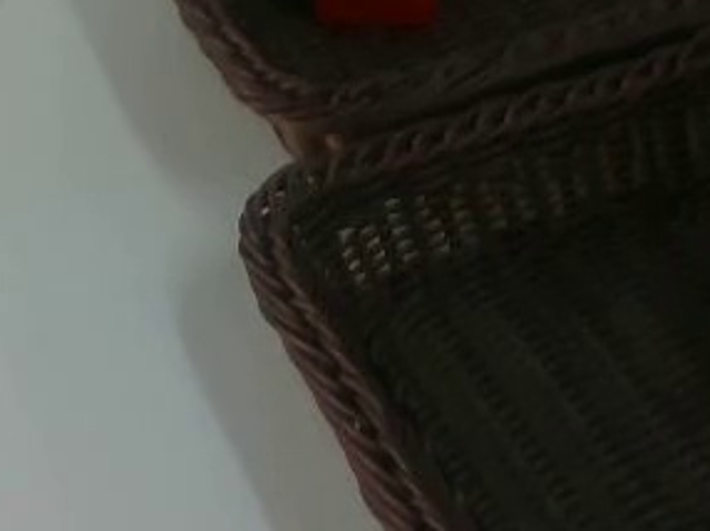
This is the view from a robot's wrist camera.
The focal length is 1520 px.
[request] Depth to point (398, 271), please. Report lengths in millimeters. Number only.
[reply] 534
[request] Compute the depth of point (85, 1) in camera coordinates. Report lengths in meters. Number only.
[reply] 0.660
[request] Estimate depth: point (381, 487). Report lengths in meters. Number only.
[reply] 0.429
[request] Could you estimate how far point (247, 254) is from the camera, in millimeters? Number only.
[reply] 485
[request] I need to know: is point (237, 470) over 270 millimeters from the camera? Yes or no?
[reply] Yes
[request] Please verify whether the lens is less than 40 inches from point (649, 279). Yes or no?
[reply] Yes
